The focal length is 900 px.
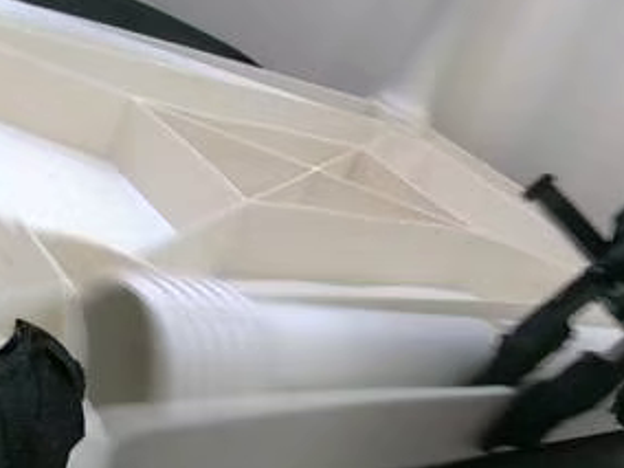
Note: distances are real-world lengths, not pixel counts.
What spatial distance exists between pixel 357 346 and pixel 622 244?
0.102 metres

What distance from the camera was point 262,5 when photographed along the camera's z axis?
0.835 m

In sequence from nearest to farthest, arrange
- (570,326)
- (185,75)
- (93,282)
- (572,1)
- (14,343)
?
(14,343) → (93,282) → (570,326) → (185,75) → (572,1)

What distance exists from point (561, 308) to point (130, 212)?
0.565ft

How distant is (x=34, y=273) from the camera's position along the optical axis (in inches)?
9.09

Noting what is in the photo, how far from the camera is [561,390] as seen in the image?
312 millimetres

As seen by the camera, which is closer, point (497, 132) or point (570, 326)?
point (570, 326)

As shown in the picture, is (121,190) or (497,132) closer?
(121,190)

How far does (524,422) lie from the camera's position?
31.2cm

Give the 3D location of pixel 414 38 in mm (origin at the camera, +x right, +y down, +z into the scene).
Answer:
(88, -167, 783)

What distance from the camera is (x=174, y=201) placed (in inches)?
15.02

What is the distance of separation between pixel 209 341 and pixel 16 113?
21.8 centimetres

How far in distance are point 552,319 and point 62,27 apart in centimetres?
26.1

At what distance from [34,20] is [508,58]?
0.441 meters

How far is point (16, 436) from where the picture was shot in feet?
0.267

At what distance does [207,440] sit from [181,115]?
0.255 meters

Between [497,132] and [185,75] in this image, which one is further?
[497,132]

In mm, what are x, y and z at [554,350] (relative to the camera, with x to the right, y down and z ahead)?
(86, 41, 317)

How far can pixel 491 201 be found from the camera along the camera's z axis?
1.946ft

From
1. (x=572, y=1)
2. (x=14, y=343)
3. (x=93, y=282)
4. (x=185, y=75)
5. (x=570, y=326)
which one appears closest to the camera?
(x=14, y=343)

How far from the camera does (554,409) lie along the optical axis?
31.1 cm

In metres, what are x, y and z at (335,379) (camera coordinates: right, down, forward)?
(0.007, 0.041, 0.251)

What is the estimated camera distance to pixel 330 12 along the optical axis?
0.812 m
